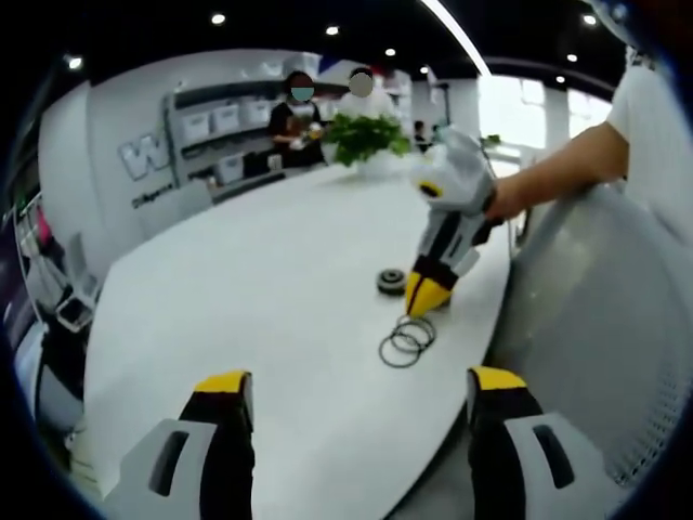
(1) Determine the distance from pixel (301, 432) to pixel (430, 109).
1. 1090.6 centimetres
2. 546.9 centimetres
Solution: 2
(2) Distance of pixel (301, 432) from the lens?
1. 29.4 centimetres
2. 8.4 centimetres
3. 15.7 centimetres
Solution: 3
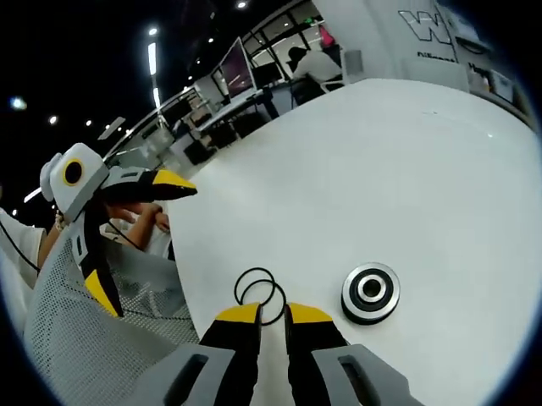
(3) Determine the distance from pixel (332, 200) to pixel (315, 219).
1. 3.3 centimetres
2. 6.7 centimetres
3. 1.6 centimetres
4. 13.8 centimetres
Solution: 1
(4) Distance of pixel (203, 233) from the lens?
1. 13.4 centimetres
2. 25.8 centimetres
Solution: 2
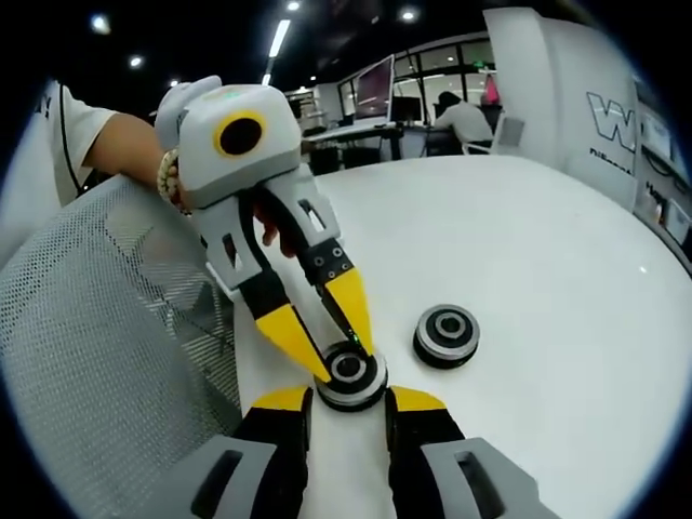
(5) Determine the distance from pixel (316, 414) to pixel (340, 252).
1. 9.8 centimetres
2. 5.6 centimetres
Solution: 1
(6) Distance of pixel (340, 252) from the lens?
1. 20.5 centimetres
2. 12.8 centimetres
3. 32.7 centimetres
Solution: 2
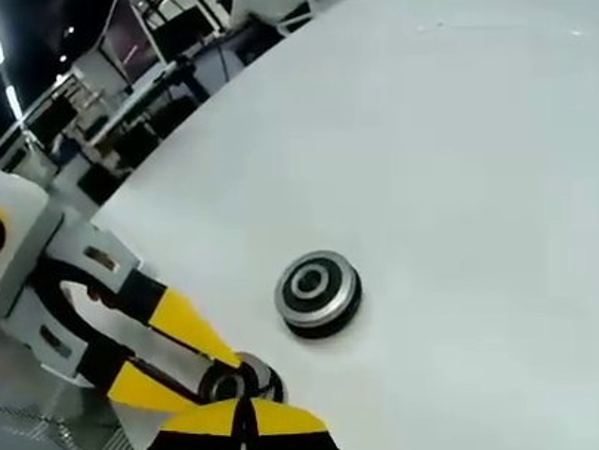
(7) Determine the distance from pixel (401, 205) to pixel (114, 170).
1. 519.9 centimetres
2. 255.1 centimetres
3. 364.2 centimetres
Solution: 3
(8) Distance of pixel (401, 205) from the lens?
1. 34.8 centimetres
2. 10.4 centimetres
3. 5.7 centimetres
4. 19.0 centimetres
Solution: 4
